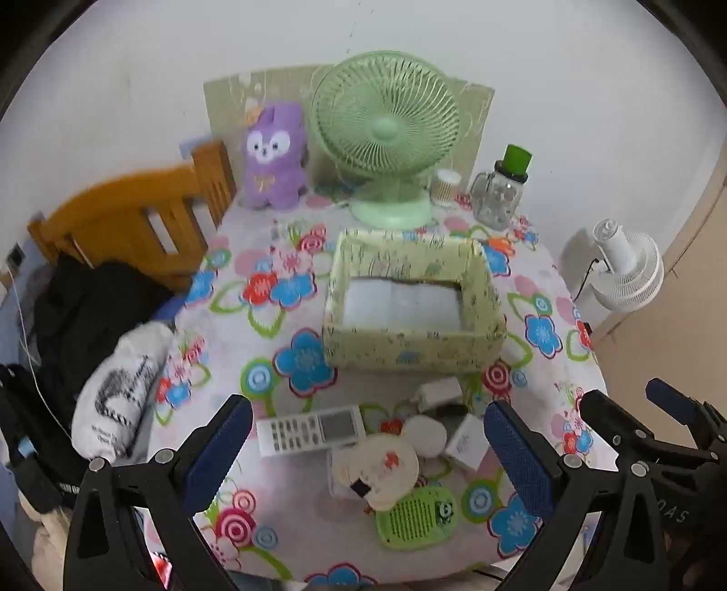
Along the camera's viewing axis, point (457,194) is 601 mm out.
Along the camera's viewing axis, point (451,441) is 280 mm out.
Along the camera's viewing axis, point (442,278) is 403 mm out.
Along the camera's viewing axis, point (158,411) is 286 mm out.
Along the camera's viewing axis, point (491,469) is 279 mm out.
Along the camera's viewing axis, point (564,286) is 461 mm out.
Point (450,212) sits 552 mm from the camera.
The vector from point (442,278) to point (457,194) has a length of 328 mm.
